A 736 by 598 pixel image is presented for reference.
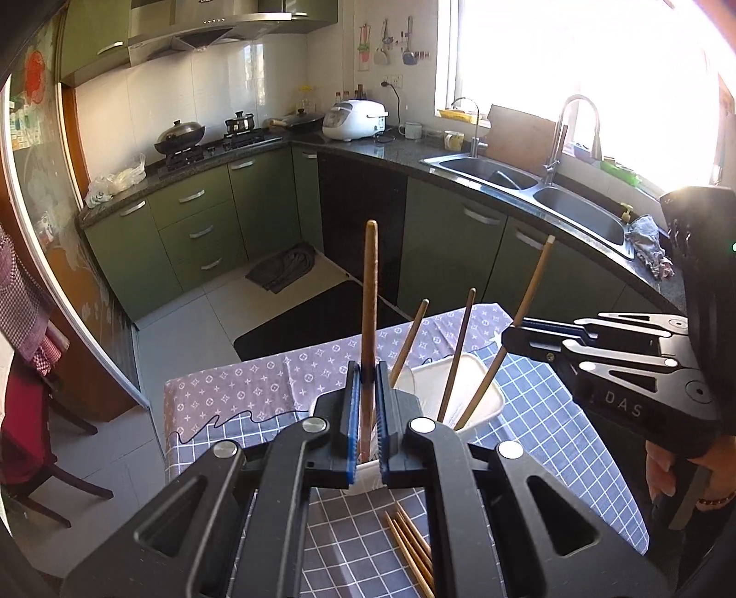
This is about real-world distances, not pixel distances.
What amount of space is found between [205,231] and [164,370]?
80.1 centimetres

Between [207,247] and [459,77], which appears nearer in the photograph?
[459,77]

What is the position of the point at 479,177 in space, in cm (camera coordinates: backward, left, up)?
(-105.9, -48.8, 53.0)

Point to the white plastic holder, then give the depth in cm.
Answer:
(464, 379), 22.9 cm

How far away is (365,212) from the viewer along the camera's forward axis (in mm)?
1248

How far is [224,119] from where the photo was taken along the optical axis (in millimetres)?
1476

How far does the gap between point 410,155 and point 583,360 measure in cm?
112.5

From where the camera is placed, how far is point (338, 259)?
166.2 cm

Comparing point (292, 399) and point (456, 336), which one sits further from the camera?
point (456, 336)

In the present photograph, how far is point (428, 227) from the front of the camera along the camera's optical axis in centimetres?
100.3

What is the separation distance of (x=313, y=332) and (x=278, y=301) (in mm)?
332

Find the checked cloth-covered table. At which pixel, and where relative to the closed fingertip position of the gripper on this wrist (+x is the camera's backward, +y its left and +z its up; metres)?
[566, 433], offset (-0.174, -0.295, -0.159)

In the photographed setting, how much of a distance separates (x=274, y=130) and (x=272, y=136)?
0.208 meters

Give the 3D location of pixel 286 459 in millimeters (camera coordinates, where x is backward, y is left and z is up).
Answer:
(-64, 21, -42)

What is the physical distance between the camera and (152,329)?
4.497 feet

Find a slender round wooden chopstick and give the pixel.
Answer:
[369,295]

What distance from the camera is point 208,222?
4.500 ft

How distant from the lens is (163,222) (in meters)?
1.173

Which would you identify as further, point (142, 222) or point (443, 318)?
point (142, 222)

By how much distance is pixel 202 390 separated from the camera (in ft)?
1.204
